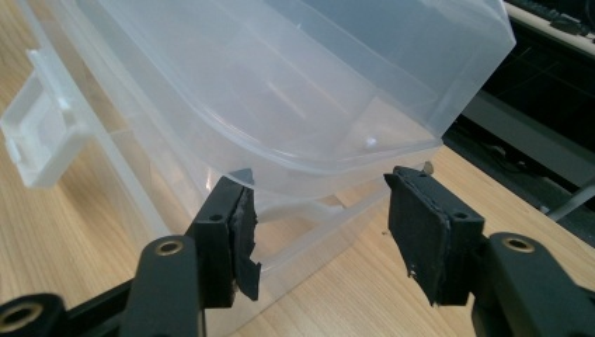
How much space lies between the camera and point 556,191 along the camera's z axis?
1.724 meters

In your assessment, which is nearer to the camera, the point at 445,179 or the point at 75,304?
the point at 75,304

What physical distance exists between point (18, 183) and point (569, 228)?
81.25 inches

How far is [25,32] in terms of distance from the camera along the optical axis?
356mm

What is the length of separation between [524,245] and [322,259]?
0.177 meters

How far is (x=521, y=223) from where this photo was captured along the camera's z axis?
35.7 centimetres

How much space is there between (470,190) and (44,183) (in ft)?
1.370

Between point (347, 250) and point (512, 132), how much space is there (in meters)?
1.541

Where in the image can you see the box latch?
[35,141]

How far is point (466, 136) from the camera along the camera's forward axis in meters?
1.893

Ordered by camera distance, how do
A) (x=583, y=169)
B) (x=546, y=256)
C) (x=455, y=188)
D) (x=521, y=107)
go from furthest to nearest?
(x=521, y=107) > (x=583, y=169) > (x=455, y=188) > (x=546, y=256)

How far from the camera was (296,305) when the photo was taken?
21.7 cm

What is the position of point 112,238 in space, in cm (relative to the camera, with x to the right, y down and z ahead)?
(-13.0, 4.9, 21.5)

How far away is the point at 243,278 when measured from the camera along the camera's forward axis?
0.078m

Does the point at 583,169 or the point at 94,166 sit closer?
the point at 94,166

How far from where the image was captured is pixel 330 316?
218 millimetres

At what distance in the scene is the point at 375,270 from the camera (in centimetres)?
25.6

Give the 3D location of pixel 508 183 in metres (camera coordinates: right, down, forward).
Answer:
(1.162, 0.081, 1.662)
